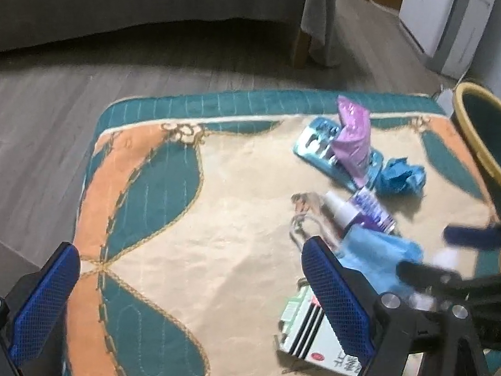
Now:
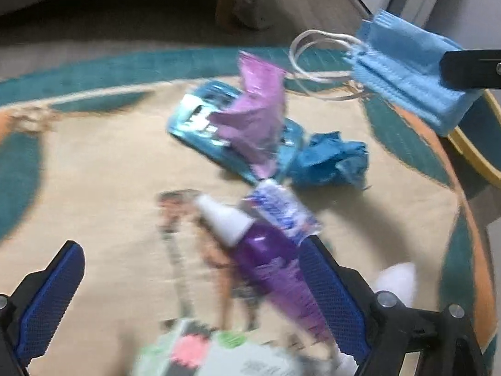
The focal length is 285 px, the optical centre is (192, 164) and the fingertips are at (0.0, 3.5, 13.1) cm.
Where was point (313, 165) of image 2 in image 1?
[392, 179]
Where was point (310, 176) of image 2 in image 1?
[390, 186]
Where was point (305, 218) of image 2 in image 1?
[385, 216]
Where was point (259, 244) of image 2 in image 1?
[362, 228]
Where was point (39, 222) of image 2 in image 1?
[200, 213]
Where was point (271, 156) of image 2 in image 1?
[365, 172]
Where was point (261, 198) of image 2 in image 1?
[360, 200]
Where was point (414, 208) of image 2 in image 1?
[456, 216]
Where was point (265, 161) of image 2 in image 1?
[362, 175]
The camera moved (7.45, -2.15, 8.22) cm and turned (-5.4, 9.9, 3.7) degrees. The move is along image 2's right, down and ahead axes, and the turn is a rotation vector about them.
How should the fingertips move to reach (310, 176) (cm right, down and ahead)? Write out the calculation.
Same point in image 1: (390, 186)
Lens distortion: large, but it has little effect on this depth
With the camera's turn undone = (390, 186) rotated by (5.4, -9.9, -3.7) degrees = (324, 148)
Shift in y = 148 − 176 = -28 px
Pixels from centre = 148 − 164 = -16 px
Depth = (focal length × move down − pixels from centre × move ahead) / shift = (285 × (-2.15) − (-16) × 8.22) / (-28) = (-612.75 − (-131.52)) / (-28) = -481.23 / (-28) = 17.2 cm
Right of the camera ≈ 7.6 cm
Down from the camera ≈ 0.8 cm
Offset = (right, down, depth) − fingertips = (7.6, 0.8, 17.2) − (0.0, 3.5, 13.1) = (7.6, -2.7, 4.1) cm
Between the fingers? no
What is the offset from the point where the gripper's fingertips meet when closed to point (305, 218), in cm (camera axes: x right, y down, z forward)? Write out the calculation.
Same point in image 1: (385, 216)
Lens distortion: too large to triangulate
Depth by eye ≈ 18.0 cm
Right of the camera ≈ 7.6 cm
Down from the camera ≈ 3.7 cm
Offset = (right, down, depth) − fingertips = (7.6, 3.7, 18.0) − (0.0, 3.5, 13.1) = (7.6, 0.2, 4.9) cm
Between the fingers? no
